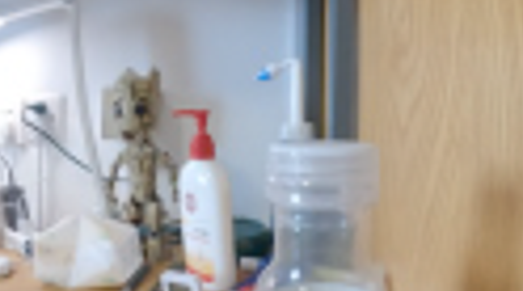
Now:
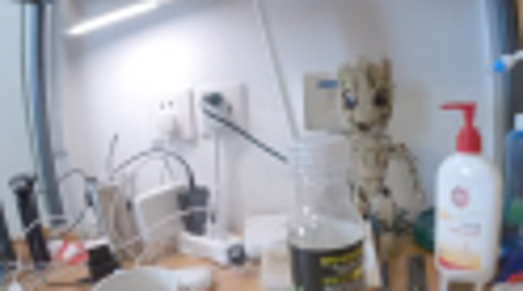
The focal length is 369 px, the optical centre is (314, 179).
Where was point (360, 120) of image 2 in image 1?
[125, 128]
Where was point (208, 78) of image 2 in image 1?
[38, 88]
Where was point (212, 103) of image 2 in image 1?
[37, 111]
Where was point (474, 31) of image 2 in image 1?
[280, 45]
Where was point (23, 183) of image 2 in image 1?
out of view
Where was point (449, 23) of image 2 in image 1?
[253, 37]
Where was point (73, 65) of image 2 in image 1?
out of view
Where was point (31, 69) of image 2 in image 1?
out of view
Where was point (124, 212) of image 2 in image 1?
out of view
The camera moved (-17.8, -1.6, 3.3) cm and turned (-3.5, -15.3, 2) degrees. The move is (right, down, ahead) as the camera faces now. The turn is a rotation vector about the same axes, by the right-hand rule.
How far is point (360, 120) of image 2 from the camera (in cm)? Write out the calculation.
Match in image 1: (125, 128)
Lens distortion: too large to triangulate
Depth: about 42.9 cm
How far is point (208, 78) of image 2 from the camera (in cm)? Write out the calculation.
Match in image 1: (38, 88)
Lens distortion: too large to triangulate
Depth: about 57.8 cm
